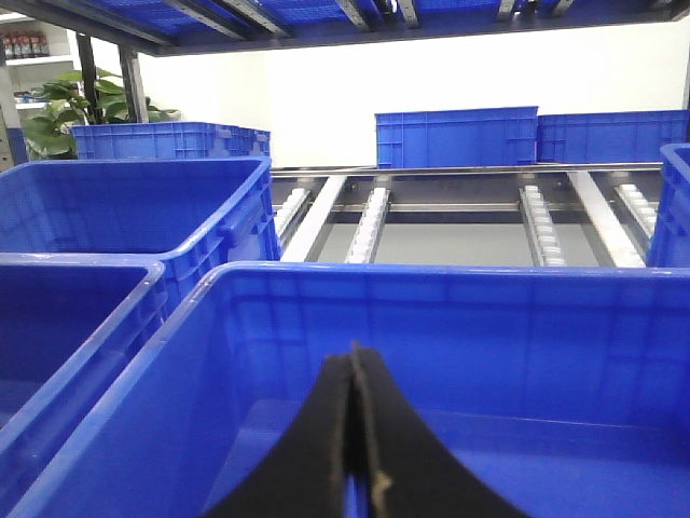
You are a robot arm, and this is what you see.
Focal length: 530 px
From the viewpoint of this photo, pixel (299, 330) is 50.6 cm away.
The distance from pixel (549, 195) to pixel (127, 65) is 173.8 cm.
The depth of pixel (110, 139) is 161.9 cm.
